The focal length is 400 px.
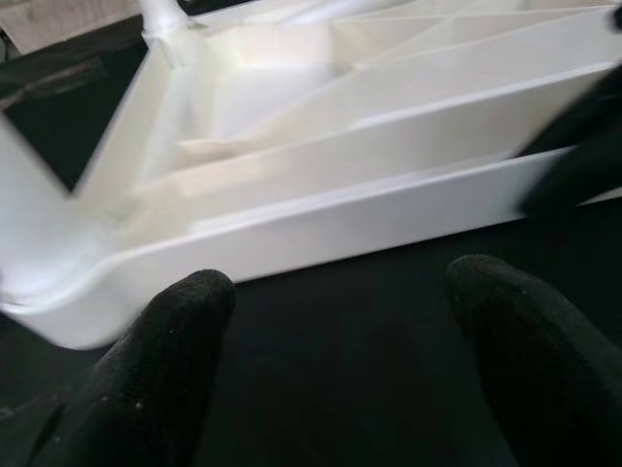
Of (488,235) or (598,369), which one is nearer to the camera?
(598,369)

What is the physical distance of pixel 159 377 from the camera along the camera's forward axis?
6.4 cm

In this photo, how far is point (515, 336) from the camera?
72 millimetres

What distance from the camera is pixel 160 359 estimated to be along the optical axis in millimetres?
65

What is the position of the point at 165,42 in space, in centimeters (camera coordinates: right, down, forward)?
(-11.2, -14.3, 29.7)

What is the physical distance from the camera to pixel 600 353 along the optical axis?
0.060 meters

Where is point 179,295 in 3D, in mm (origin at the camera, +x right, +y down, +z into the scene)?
(-28, 13, 81)

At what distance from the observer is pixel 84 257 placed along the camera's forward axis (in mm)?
160

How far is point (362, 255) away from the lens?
0.184 m

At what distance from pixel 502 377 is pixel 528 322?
0.052 feet

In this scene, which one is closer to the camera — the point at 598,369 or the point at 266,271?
the point at 598,369

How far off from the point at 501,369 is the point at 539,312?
1.6 centimetres

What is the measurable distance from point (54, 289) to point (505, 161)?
0.604 ft

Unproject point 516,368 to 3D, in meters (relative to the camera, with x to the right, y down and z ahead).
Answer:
(0.038, 0.025, 0.074)

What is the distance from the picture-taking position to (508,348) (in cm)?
7.5

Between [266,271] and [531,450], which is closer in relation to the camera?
[531,450]

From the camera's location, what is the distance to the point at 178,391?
2.68 inches

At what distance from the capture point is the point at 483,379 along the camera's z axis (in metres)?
0.086

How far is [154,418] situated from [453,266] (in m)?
0.076

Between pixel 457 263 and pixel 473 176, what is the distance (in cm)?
6.5
